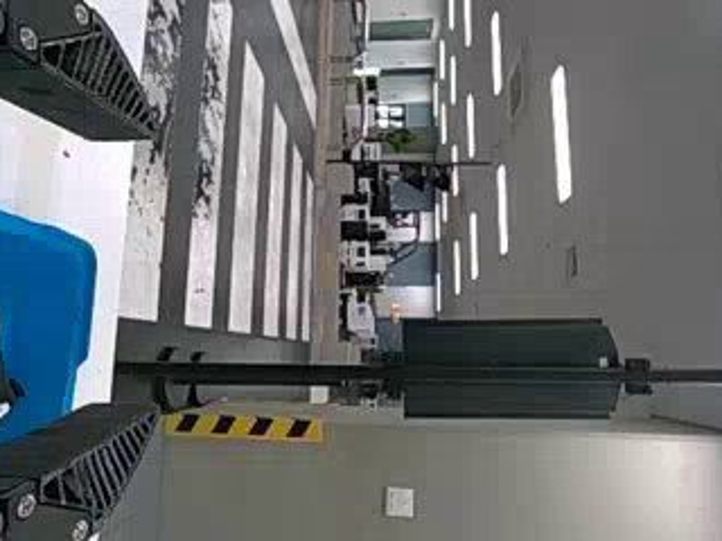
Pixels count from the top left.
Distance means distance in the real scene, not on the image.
* **est. distance the spot at (188, 503) to the spot at (120, 386):** 0.7 meters
* **distance between the spot at (714, 34) and the spot at (585, 174):** 1.6 meters
* **3D dist the spot at (520, 427) to the spot at (499, 147):** 5.4 meters
